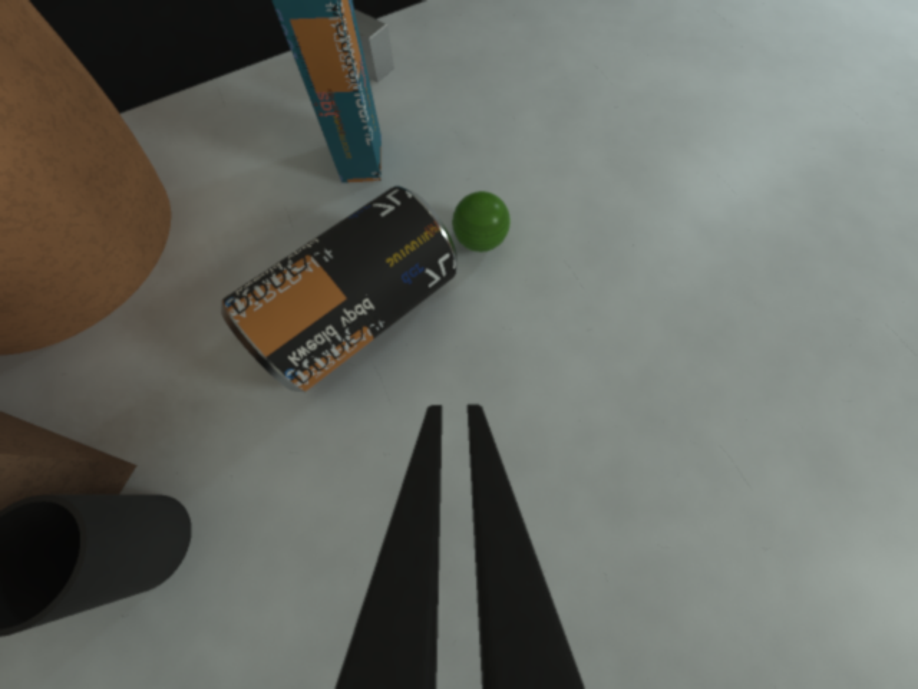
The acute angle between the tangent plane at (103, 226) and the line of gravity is 8°.
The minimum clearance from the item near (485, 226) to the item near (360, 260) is 1.8 cm.
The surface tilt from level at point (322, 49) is 90°.
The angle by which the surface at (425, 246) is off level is 43°.
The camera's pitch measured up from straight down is 21°.
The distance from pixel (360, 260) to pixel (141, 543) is 16.7 cm.
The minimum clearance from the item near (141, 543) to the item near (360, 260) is 8.6 cm.
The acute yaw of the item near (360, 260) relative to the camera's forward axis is 49°.
